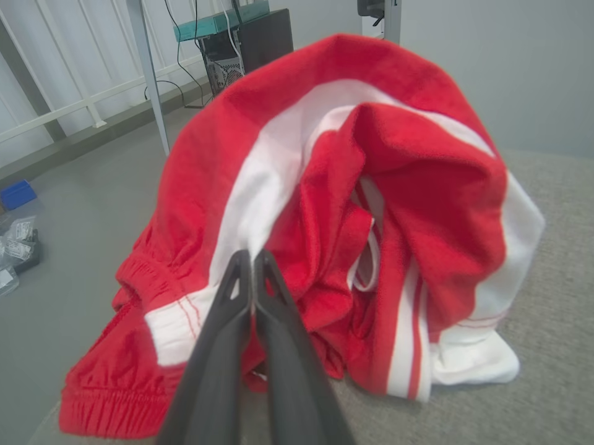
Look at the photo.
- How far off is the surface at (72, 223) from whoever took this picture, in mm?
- About 1050 mm.
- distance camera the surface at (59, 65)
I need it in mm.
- About 1619 mm.
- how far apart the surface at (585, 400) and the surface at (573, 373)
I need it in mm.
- About 11 mm.
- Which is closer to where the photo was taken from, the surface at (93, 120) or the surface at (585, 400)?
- The surface at (585, 400).
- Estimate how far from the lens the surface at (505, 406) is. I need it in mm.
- About 130 mm.
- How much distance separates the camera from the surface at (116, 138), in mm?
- About 1827 mm.
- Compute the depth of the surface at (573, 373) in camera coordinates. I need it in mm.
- About 136 mm.
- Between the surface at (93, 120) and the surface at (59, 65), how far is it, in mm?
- About 345 mm.
